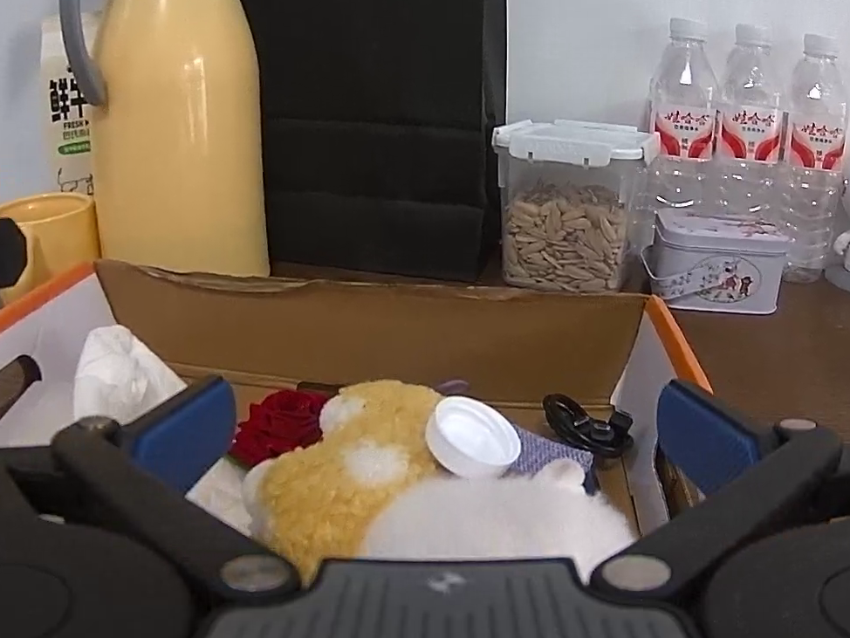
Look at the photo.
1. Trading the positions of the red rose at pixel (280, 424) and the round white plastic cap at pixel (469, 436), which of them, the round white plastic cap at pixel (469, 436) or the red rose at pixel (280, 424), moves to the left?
The round white plastic cap.
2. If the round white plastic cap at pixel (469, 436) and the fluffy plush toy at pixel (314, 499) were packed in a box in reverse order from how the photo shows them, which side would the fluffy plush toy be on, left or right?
Right.
